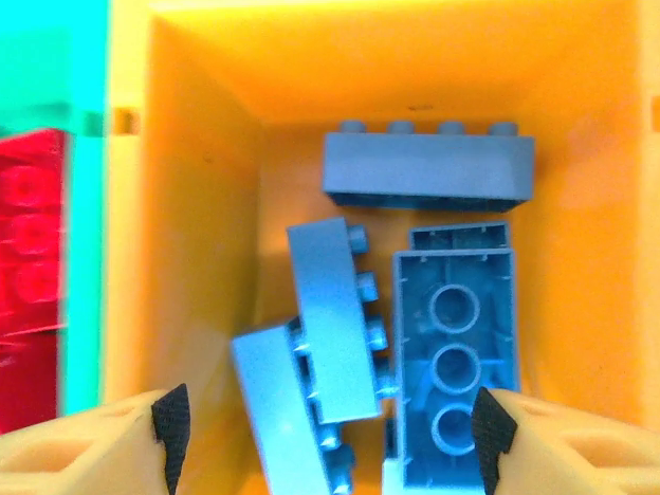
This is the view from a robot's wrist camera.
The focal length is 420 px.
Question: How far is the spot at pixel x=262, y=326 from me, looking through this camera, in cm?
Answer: roughly 15.6 centimetres

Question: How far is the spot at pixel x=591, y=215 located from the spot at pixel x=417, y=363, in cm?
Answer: roughly 6.1 centimetres

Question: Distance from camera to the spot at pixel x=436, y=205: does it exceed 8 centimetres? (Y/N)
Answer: Y

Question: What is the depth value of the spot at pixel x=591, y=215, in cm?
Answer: roughly 9.8 centimetres

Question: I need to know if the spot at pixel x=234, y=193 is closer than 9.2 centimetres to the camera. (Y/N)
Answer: N

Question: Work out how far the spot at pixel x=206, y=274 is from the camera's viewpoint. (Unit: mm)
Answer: roughly 125 millimetres

